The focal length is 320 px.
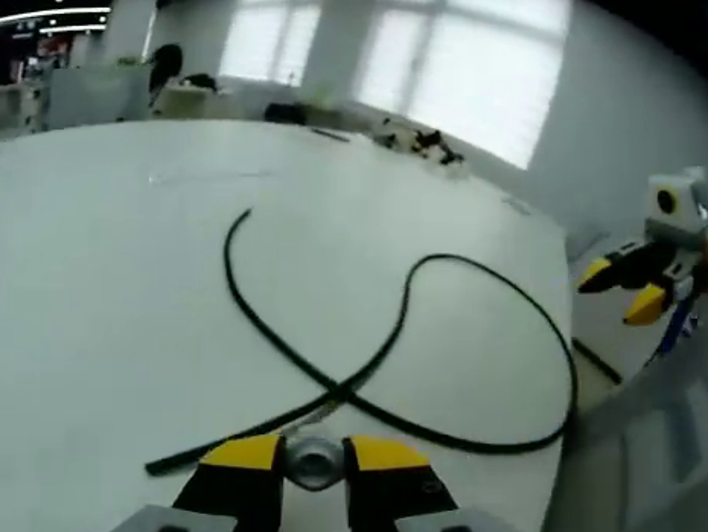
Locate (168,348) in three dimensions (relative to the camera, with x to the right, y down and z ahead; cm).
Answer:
(-12.2, 5.4, 18.3)

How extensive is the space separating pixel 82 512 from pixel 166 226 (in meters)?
0.301

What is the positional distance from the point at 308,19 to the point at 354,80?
3.189ft

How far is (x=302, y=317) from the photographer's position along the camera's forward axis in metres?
0.259

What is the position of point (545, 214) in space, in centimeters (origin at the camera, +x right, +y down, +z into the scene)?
(145.1, -40.8, 210.1)

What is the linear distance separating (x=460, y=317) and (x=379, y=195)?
394 mm

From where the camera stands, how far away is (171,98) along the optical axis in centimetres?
215.0

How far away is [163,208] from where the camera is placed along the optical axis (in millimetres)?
346

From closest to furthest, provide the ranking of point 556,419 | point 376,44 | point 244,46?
point 556,419 → point 376,44 → point 244,46

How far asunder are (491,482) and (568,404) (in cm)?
16.8

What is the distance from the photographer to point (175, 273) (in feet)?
0.825

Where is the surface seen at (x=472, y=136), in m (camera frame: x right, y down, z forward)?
(0.941, -1.006, 2.253)

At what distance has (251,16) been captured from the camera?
292.6 centimetres

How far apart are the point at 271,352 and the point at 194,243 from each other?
16.1 centimetres

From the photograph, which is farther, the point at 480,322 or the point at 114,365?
the point at 480,322

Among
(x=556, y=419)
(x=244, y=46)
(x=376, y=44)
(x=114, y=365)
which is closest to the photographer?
(x=114, y=365)

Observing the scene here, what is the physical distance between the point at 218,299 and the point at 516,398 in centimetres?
27.8

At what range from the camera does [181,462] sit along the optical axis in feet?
0.399

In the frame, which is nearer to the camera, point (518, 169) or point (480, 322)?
point (480, 322)

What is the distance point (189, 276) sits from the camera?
254mm

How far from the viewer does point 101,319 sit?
0.177m

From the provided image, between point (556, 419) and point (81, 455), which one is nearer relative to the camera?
point (81, 455)

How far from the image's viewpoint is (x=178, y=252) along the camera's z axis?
0.915 ft
